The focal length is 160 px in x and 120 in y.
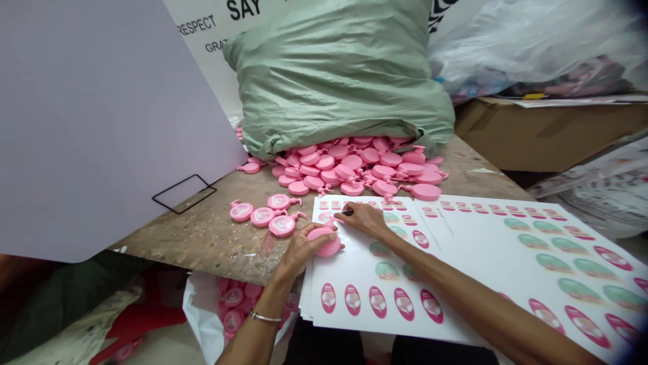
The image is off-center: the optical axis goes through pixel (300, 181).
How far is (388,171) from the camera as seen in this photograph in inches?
18.96

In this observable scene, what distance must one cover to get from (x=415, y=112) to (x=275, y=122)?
43.3cm

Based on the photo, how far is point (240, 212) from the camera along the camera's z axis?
0.44 m

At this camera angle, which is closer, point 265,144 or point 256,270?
point 256,270

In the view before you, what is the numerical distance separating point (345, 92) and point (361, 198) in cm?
42.8

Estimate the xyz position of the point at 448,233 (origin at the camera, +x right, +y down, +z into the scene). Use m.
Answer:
(0.323, 0.152, 0.344)

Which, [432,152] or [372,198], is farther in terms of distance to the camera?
[432,152]

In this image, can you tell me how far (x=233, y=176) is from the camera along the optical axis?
634 millimetres

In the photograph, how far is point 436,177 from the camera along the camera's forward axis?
0.47m

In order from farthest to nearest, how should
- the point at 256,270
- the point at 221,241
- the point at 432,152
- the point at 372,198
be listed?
the point at 432,152, the point at 372,198, the point at 221,241, the point at 256,270

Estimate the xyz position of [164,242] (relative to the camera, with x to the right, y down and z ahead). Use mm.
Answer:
(-362, 215, 416)

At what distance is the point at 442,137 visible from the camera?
49.6 centimetres

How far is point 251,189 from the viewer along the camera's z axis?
560mm

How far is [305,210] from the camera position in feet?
1.47

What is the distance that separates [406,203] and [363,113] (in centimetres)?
37.6

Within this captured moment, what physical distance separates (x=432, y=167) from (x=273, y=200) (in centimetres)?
52.4

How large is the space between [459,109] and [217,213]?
43.97 inches

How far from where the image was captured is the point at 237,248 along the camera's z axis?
37.7cm

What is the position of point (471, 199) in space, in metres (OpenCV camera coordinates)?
(0.449, 0.064, 0.413)

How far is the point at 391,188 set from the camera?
0.44 meters

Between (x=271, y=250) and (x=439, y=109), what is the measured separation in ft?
2.27

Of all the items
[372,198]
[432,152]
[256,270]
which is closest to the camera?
[256,270]

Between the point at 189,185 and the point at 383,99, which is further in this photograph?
the point at 189,185
